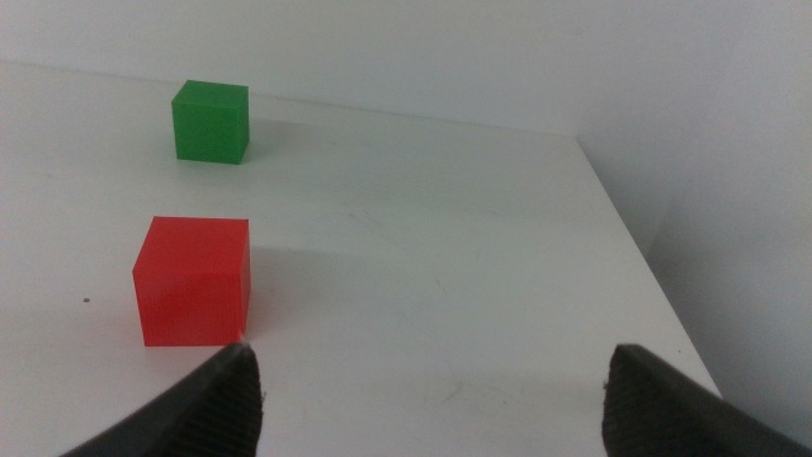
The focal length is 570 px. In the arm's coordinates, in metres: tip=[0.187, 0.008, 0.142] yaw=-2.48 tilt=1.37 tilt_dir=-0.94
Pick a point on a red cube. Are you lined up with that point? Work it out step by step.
Red cube: pixel (193, 279)
Going straight down, the gripper lands: below the image
Error right in the image ≈ -0.100 m
Error up in the image ≈ 0.148 m
Image right, in the arm's axes = (cos(yaw), sin(yaw)) = (cos(-2.48), sin(-2.48)) = (-0.789, -0.614)
Image up, in the arm's axes = (-sin(yaw), cos(yaw)) = (0.614, -0.789)
Move = error right × image right + error up × image up = -0.100 × (-0.789, -0.614) + 0.148 × (0.614, -0.789) = (0.170, -0.055) m
Goal = tip + move = (0.187, 0.008) + (0.170, -0.055) = (0.357, -0.047) m
Distance to move = √(0.170² + (-0.055)²) = 0.179 m
Lined up (within 0.02 m)? 0.179 ≥ 0.02, so no
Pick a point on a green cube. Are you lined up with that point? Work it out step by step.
Green cube: pixel (211, 121)
Going straight down, the gripper lands: below the image
Error right in the image ≈ -0.154 m
Error up in the image ≈ 0.359 m
Image right, in the arm's axes = (cos(yaw), sin(yaw)) = (cos(-2.48), sin(-2.48)) = (-0.789, -0.614)
Image up, in the arm's axes = (-sin(yaw), cos(yaw)) = (0.614, -0.789)
Move = error right × image right + error up × image up = -0.154 × (-0.789, -0.614) + 0.359 × (0.614, -0.789) = (0.342, -0.189) m
Goal = tip + move = (0.187, 0.008) + (0.342, -0.189) = (0.529, -0.181) m
Distance to move = √(0.342² + (-0.189)²) = 0.391 m
Lined up (within 0.02 m)? 0.391 ≥ 0.02, so no
